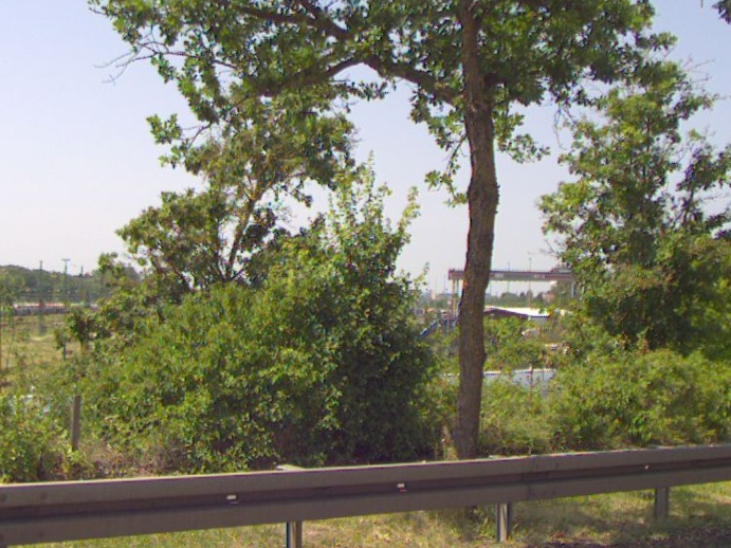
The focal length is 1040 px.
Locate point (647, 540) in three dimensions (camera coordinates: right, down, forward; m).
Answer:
(2.09, 1.94, 8.17)

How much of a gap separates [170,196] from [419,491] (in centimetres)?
1467

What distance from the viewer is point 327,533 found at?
24.8ft

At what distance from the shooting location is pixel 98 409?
11.4 meters

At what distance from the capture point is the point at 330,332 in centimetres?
1155

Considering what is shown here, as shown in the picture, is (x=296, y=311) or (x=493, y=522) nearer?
(x=493, y=522)

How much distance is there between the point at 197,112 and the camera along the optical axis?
10.0m

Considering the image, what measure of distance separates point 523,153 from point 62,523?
22.8 feet

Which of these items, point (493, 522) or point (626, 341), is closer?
point (493, 522)

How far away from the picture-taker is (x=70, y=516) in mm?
5176

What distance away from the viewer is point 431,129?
34.9 ft

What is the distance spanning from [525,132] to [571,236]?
36.4ft

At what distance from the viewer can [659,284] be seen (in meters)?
21.3

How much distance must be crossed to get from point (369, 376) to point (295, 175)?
27.3 feet

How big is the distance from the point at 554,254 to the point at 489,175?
1341cm

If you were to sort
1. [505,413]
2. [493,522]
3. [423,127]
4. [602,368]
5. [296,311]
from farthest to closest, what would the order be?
[602,368]
[505,413]
[296,311]
[423,127]
[493,522]

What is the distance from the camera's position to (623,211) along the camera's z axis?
21.5m

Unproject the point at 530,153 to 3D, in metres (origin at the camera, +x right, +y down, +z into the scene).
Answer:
(1.60, -1.14, 10.96)

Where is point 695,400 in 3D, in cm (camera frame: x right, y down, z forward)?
(500, 191, 1706)

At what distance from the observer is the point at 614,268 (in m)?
19.9

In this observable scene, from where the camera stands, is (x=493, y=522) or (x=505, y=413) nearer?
(x=493, y=522)

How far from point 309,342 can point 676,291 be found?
1239 centimetres

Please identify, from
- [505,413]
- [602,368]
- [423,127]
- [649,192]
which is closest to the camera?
[423,127]
